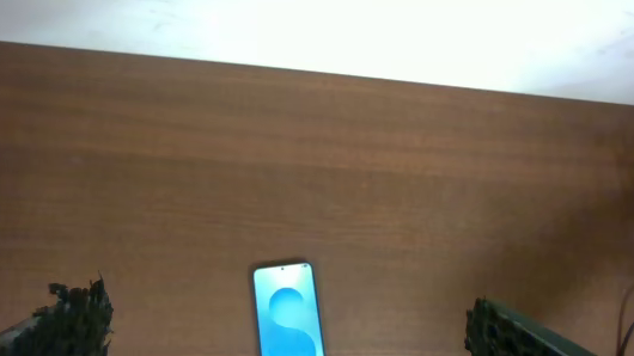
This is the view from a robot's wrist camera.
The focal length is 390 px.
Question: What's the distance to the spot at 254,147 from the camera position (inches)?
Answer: 20.6

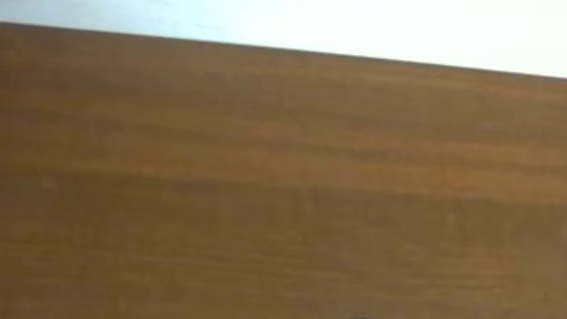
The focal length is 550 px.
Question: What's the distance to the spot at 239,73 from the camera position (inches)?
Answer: 22.3

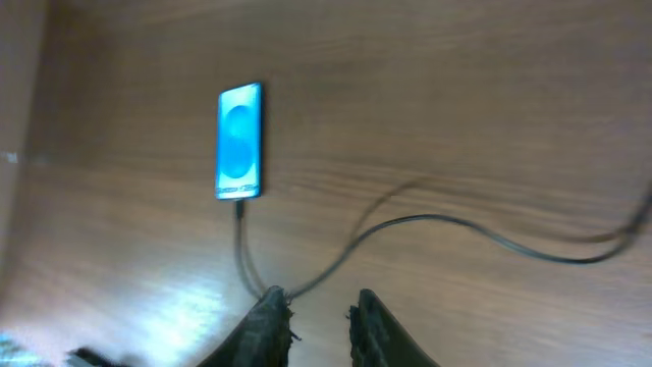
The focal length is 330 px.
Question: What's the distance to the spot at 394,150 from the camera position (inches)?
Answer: 14.3

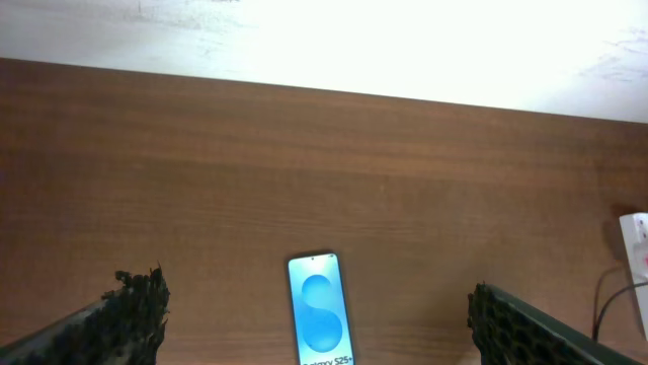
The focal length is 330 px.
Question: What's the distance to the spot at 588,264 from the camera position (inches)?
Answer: 21.4

